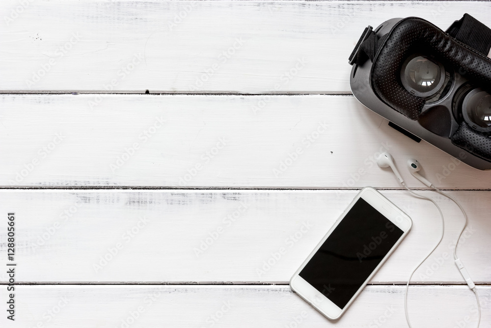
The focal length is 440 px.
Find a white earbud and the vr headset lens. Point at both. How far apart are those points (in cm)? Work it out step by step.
White earbud: pixel (388, 163), depth ~ 45.7 cm
Vr headset lens: pixel (422, 76), depth ~ 41.9 cm
Offset in the image plane ~ 8.5 cm
Depth offset = 45.7 - 41.9 = 3.8 cm
Total distance = sqrt(offset in the image plane**2 + depth offset**2) = sqrt(8.5**2 + 3.8**2) = 9.3 cm
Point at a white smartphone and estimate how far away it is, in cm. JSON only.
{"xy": [350, 253], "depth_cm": 46.4}
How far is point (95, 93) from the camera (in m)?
0.464
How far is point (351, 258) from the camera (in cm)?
46.4
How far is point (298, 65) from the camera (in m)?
0.464
